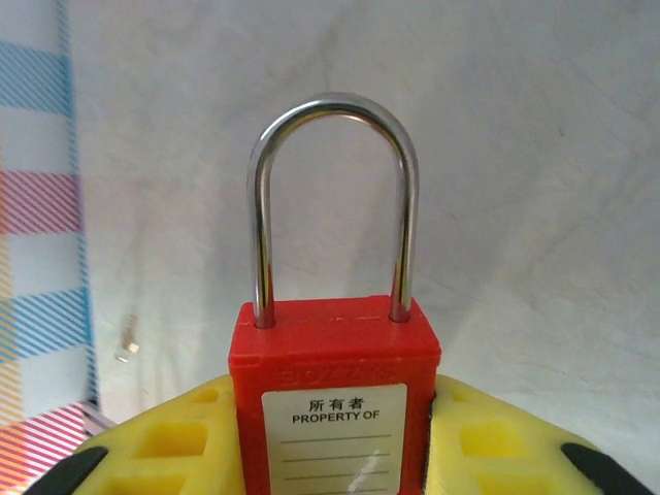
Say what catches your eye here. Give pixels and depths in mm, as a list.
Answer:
- table (517, 155): 207 mm

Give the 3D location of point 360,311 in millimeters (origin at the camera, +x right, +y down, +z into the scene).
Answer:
(7, 13, 85)

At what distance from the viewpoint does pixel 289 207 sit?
1.020ft

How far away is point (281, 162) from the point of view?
313mm

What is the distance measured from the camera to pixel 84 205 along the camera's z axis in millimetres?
556

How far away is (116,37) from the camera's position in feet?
1.523

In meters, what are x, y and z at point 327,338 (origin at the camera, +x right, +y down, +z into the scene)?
(0.000, 0.017, 0.076)

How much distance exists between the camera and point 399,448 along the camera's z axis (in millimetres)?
74

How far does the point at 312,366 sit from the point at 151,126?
43.0 centimetres

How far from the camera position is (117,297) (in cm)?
51.3

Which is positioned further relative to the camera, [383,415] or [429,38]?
[429,38]

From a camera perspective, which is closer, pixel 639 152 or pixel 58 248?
pixel 639 152

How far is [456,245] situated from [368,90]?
0.374 ft

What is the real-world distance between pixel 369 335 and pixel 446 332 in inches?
6.96

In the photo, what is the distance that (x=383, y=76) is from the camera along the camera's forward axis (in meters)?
0.252

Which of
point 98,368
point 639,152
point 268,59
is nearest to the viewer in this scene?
point 639,152

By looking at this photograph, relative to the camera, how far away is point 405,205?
74mm

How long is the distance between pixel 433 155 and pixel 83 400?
25.56 inches
